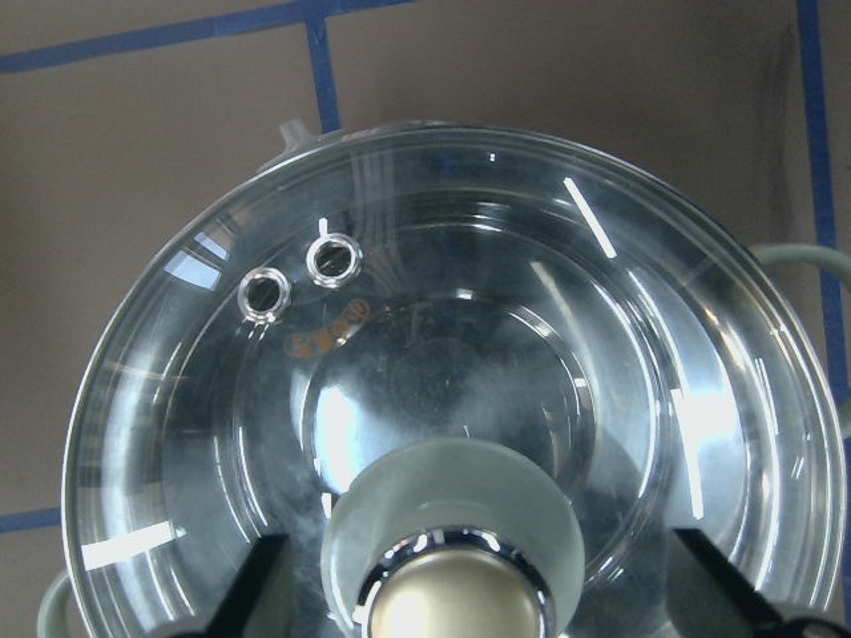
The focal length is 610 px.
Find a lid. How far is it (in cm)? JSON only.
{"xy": [621, 392], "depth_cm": 23.4}
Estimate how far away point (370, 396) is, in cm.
24.1
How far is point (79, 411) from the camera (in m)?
0.190
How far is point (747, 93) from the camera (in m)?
0.306
